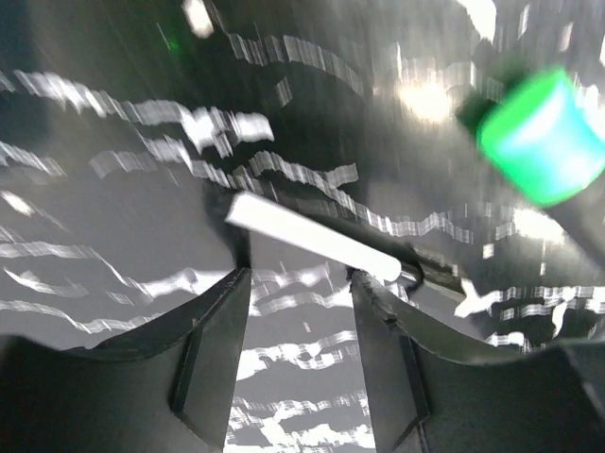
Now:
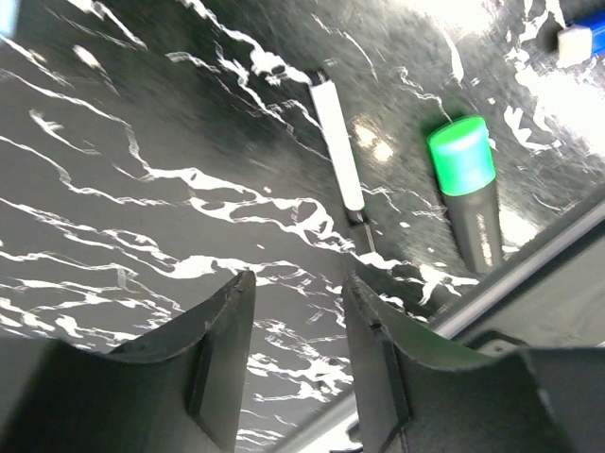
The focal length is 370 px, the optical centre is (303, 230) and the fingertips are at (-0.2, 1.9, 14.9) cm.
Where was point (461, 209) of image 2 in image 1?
[575, 216]
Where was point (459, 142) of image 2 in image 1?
[531, 127]
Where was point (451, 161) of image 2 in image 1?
[527, 161]
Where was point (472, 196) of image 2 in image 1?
[586, 193]
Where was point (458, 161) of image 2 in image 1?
[540, 156]
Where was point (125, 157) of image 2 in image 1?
[115, 287]
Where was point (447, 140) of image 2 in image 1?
[510, 128]
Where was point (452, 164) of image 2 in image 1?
[530, 164]
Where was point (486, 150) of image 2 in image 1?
[580, 120]
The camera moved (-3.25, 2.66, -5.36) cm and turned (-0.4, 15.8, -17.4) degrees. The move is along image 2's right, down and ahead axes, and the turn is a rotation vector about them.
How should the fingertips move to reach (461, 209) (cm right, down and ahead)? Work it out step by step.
Same point in image 1: (575, 216)
Lens distortion: small
Corrected for the turn = (575, 216) rotated by (0.4, -15.8, 17.4) degrees = (436, 272)
Parallax in y = 272 - 209 = 63 px
Pixels from centre = 272 - 230 = 42 px
Depth = (focal length * move down - pixels from centre * move ahead) / parallax = (370 * 2.66 - 42 * (-5.36)) / 63 = (984.2 - (-225.12)) / 63 = 1209.32 / 63 = 19.2 cm
Right of the camera = (x - centre x) * depth / focal length = (461 - 303) * 19.2 / 370 = 8.2 cm
Down from the camera = (y - centre y) * depth / focal length = (209 - 230) * 19.2 / 370 = -1.1 cm
Offset = (right, down, depth) - fingertips = (8.2, -1.1, 19.2) - (-0.2, 1.9, 14.9) = (8.4, -3.0, 4.3) cm
Would closing now pinch that exact spot? no
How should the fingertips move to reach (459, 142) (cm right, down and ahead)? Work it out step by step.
Same point in image 1: (531, 127)
Lens distortion: small
Corrected for the turn = (531, 127) rotated by (0.4, -15.8, 17.4) degrees = (427, 187)
Parallax in y = 187 - 142 = 45 px
Pixels from centre = 187 - 230 = -43 px
Depth = (focal length * move down - pixels from centre * move ahead) / parallax = (370 * 2.66 - (-43) * (-5.36)) / 45 = (984.2 - 230.48) / 45 = 753.72 / 45 = 16.7 cm
Right of the camera = (x - centre x) * depth / focal length = (459 - 303) * 16.7 / 370 = 7.0 cm
Down from the camera = (y - centre y) * depth / focal length = (142 - 230) * 16.7 / 370 = -4.0 cm
Offset = (right, down, depth) - fingertips = (7.0, -4.0, 16.7) - (-0.2, 1.9, 14.9) = (7.2, -5.9, 1.8) cm
Would closing now pinch that exact spot? no
